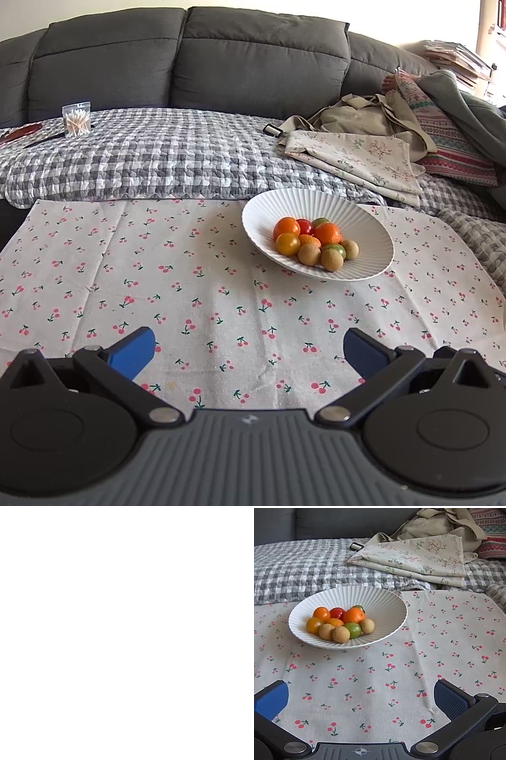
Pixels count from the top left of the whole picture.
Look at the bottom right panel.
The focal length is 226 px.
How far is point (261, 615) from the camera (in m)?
0.499
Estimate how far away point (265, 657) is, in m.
0.370
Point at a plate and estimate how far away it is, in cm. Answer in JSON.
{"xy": [379, 600], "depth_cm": 45.7}
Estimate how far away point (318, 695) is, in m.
0.299
